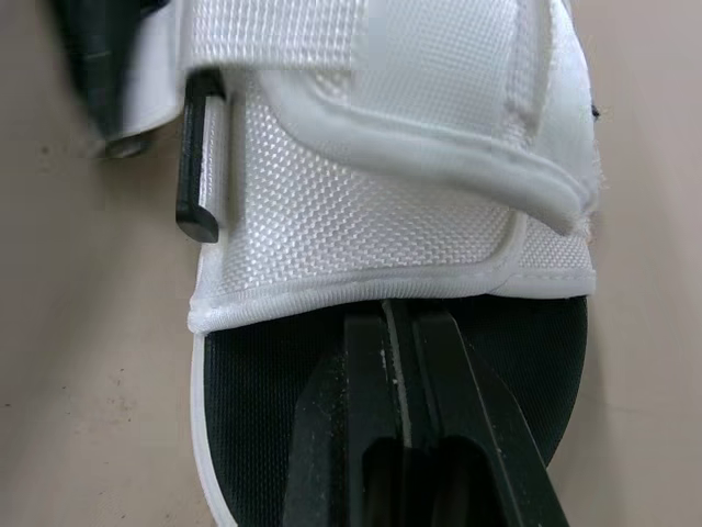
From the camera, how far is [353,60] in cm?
6.5

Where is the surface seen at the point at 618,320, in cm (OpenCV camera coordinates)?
(8.1, 1.7, 12.7)

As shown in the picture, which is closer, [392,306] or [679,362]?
[392,306]

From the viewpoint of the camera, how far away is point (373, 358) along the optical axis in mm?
67

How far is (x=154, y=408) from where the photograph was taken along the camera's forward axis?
0.10 metres

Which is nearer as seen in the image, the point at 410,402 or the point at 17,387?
the point at 410,402

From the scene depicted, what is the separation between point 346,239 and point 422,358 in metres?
0.03

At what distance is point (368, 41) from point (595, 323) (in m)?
0.11

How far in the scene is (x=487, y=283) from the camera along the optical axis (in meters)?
0.08

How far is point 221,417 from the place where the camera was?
8.7 centimetres

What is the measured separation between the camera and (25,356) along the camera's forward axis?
9.5 cm

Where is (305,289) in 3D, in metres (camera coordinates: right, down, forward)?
(-0.008, 0.005, 0.078)

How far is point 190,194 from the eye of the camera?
0.233ft

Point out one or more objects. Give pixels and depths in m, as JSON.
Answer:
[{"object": "black footbed", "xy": [252, 417], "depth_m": 0.087}]

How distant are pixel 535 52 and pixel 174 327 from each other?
9.5 centimetres

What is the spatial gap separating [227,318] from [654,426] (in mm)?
115

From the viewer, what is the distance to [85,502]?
0.279ft
